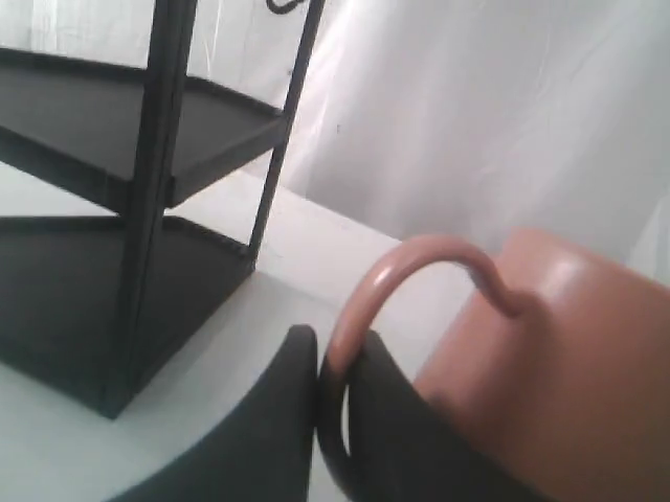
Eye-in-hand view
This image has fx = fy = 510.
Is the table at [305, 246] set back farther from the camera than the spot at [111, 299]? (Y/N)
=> Y
